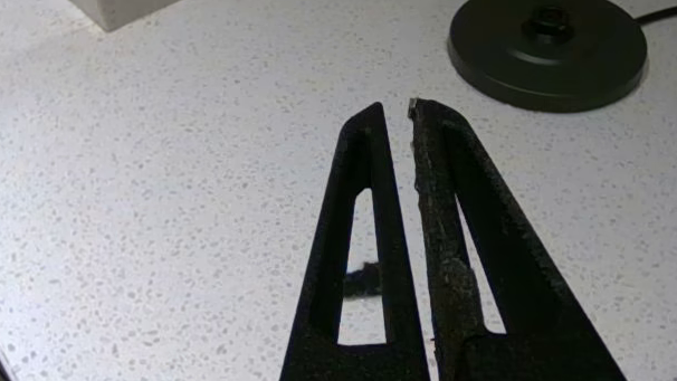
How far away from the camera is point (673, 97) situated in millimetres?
479

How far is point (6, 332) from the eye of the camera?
1.254 feet

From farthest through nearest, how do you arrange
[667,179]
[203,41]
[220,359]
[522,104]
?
[203,41] → [522,104] → [667,179] → [220,359]

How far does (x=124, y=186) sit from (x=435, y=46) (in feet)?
0.812

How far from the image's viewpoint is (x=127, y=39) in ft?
1.831

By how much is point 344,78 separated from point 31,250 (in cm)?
23.4

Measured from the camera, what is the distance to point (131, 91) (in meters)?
0.514

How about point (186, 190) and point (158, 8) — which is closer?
point (186, 190)

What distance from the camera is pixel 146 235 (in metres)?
0.423

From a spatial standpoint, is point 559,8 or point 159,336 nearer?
point 159,336

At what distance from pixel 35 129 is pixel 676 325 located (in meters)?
0.413

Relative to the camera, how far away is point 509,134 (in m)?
0.463

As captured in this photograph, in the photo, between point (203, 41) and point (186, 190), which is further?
point (203, 41)

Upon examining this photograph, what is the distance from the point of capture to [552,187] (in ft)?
1.414

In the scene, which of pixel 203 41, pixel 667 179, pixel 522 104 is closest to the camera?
pixel 667 179

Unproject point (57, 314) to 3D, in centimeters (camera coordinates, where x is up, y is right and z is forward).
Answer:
(-6.5, -14.9, 38.8)

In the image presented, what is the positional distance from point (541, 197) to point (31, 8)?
1.438 ft

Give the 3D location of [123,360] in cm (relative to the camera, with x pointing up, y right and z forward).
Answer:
(-8.5, -10.8, 36.8)

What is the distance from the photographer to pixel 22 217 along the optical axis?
43.7cm

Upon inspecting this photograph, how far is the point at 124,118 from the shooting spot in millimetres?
495

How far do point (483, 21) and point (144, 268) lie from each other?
0.302 m

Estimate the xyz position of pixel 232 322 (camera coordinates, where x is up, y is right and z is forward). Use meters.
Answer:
(-0.068, -0.055, 0.381)

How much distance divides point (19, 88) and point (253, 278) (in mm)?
252
